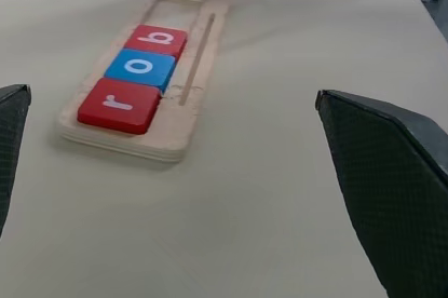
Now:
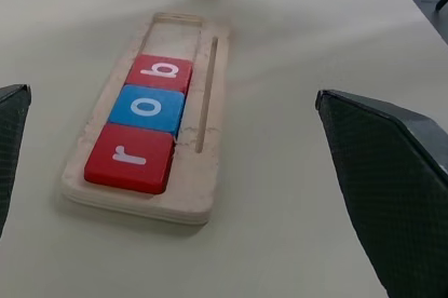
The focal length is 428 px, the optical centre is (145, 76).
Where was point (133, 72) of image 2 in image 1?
[131, 39]
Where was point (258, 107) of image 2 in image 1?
[246, 75]
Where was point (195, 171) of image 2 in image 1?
[176, 118]
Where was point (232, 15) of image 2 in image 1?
out of view
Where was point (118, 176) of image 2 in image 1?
[105, 116]
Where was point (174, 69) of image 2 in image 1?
[169, 38]
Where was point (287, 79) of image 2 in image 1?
[277, 53]
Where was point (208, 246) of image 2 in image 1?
[181, 181]
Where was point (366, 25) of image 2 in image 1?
[362, 9]
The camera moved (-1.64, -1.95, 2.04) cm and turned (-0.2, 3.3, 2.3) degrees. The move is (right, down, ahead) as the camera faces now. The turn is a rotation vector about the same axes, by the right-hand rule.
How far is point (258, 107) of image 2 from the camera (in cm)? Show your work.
Same point in image 1: (246, 75)
Lens distortion: small
Without the rotation = (246, 75) rotated by (0.2, -3.3, -2.3) degrees = (220, 70)
Shift in x = 220 - 258 = -38 px
Pixels from centre = 220 - 145 = 75 px
Depth = (focal length * move right - pixels from centre * move ahead) / shift = (428 * (-1.64) - 75 * 2.04) / (-38) = (-701.92 - 153) / (-38) = -854.92 / (-38) = 22.5 cm
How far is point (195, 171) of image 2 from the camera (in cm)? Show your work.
Same point in image 1: (176, 118)
Lens distortion: small
Without the rotation = (176, 118) rotated by (0.2, -3.3, -2.3) degrees = (153, 116)
Shift in y = 116 - 171 = -55 px
Pixels from centre = 116 - 76 = 40 px
Depth = (focal length * move down - pixels from centre * move ahead) / shift = (428 * (-1.95) - 40 * 2.04) / (-55) = (-834.6 - 81.6) / (-55) = -916.2 / (-55) = 16.7 cm
